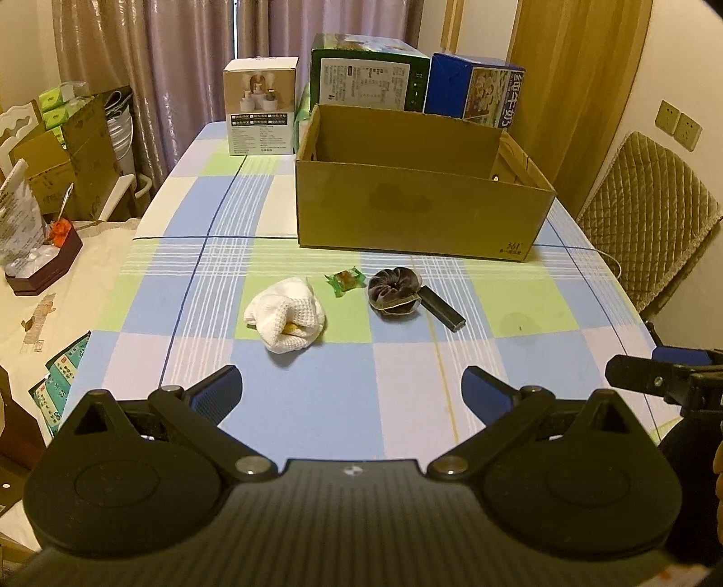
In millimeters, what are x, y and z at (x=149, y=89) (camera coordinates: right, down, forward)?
(-973, -946, 1190)

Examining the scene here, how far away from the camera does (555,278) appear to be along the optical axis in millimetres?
456

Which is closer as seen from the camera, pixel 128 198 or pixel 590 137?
pixel 590 137

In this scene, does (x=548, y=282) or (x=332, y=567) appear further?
(x=548, y=282)

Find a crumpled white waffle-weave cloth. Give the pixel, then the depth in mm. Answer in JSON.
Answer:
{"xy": [286, 316], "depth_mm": 314}

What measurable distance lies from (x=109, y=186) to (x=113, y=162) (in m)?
0.128

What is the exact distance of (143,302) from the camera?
1.195 ft

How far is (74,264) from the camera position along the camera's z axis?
0.746 meters

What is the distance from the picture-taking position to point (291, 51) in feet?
4.065

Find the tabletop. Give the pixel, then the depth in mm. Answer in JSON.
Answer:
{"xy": [316, 398], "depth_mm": 309}

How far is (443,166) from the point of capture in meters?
0.578

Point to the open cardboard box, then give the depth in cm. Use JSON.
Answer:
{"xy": [420, 217], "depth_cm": 41.5}

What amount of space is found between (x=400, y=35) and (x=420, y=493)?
66.08 inches

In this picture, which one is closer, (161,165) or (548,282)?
(548,282)

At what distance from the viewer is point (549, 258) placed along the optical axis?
48.7 cm

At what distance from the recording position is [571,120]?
2.538ft

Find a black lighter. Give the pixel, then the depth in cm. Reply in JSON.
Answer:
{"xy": [443, 309], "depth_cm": 38.6}

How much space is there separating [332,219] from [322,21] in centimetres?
129.8

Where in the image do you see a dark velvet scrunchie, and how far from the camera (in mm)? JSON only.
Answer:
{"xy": [392, 292], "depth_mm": 365}

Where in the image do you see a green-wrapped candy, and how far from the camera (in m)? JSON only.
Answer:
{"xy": [345, 280], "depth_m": 0.401}

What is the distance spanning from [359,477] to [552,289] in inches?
19.03

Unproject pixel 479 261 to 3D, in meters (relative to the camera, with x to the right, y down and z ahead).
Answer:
(0.184, -0.037, 0.465)

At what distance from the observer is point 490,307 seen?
406 millimetres
